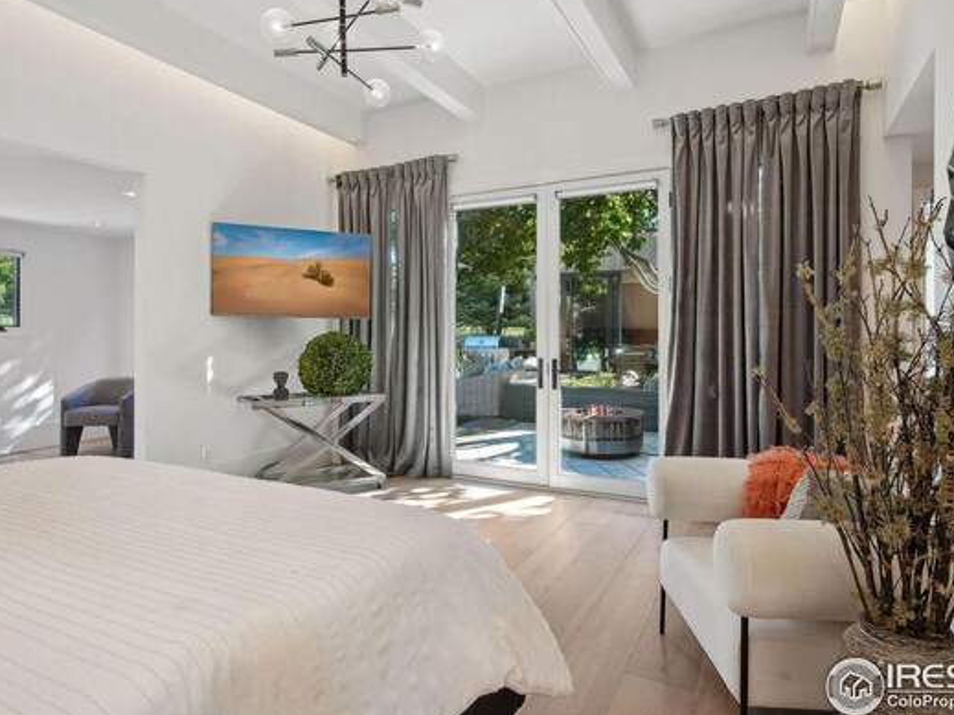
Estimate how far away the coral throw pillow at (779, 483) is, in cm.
209.4
